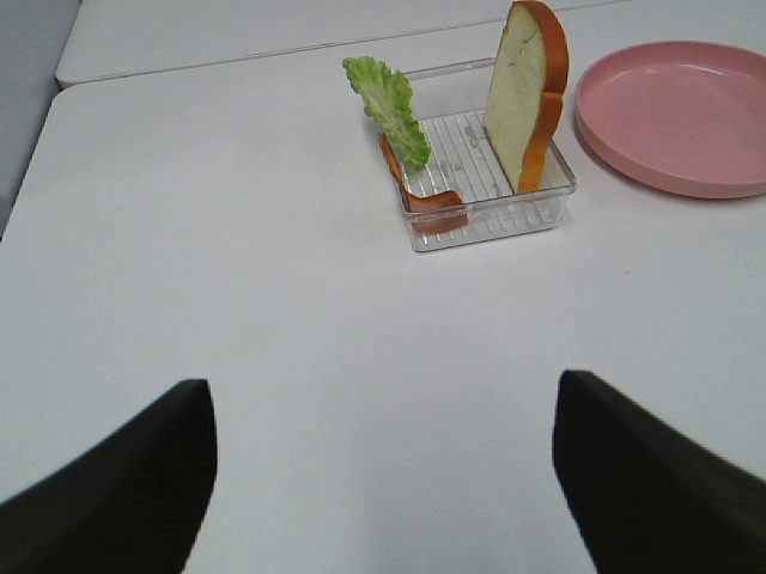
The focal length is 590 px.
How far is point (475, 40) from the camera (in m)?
0.680
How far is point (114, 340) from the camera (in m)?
0.439
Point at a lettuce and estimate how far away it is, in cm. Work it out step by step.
Pixel: (389, 108)
Endpoints: (365, 56), (427, 164)
Apparent span = √((427 − 365)² + (164 − 56)²) = 125 px
Physical span ≈ 11.2 cm
Depth = focal length × physical span ÷ apparent span = 590 × 11.2 ÷ 125 = 52.9 cm
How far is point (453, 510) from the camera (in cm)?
34.2
